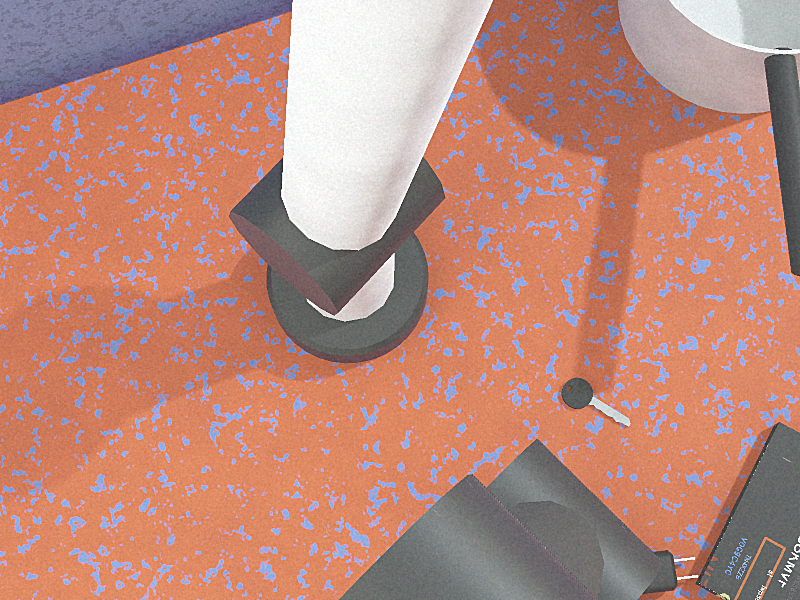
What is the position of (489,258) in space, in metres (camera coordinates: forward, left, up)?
(1.000, -0.069, 0.032)

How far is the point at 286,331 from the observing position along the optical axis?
964mm

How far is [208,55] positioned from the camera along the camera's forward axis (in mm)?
1043

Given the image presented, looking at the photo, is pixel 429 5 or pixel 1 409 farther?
pixel 1 409

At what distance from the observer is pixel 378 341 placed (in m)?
0.95

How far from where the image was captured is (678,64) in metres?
0.99

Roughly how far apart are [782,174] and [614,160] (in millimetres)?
167

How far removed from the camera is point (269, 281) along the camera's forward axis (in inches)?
37.81

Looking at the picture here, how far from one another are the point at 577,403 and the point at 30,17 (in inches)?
19.70

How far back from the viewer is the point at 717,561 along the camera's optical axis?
92.8cm

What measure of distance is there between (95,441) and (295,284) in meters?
0.24

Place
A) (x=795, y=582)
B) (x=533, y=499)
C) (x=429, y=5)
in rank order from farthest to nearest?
(x=795, y=582) → (x=533, y=499) → (x=429, y=5)

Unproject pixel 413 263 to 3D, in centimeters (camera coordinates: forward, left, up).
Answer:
(96.2, -1.0, 2.7)

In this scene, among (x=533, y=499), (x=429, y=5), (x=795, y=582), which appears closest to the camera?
(x=429, y=5)

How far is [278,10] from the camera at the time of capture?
108.3cm

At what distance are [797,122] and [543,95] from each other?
217 millimetres

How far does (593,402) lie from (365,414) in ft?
0.56

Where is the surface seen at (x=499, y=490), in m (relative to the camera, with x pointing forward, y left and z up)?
(0.716, -0.055, -0.106)

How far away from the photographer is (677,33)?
37.54 inches

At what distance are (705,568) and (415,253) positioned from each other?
31.3cm

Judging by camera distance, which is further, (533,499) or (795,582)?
(795,582)

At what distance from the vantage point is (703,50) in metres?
0.95
